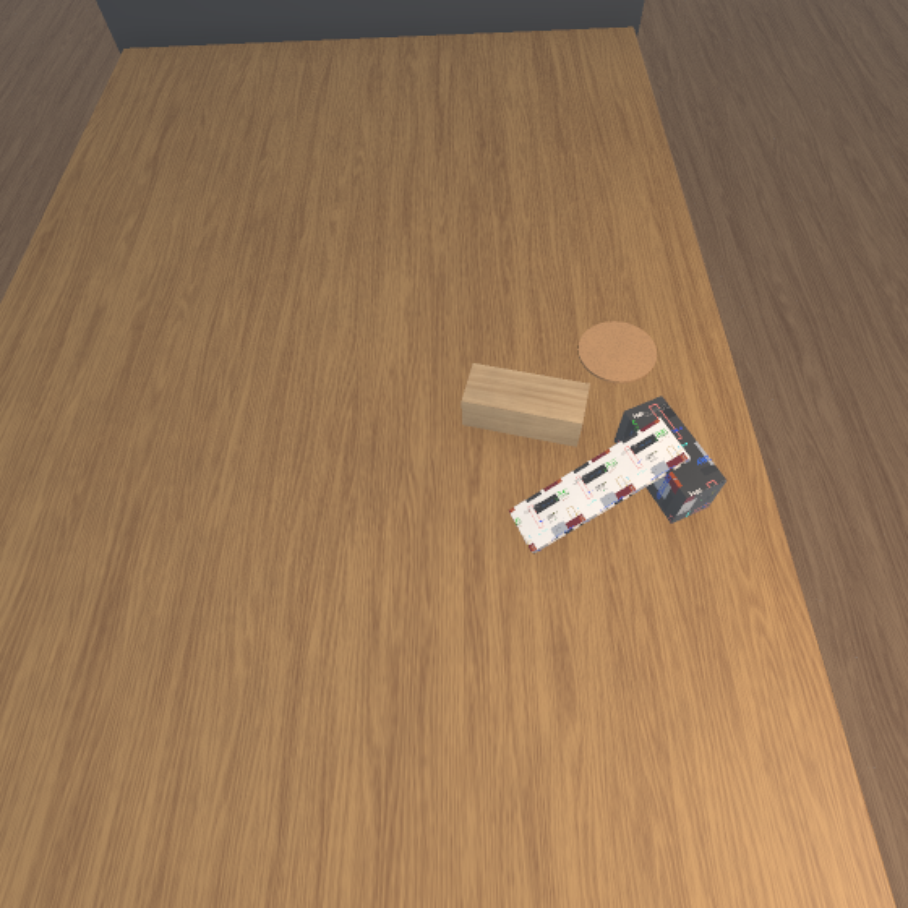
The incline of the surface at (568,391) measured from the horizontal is 0 degrees.
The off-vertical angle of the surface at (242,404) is 90 degrees.
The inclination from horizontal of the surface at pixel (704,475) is 0 degrees.
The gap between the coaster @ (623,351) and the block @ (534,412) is 4.9 centimeters.
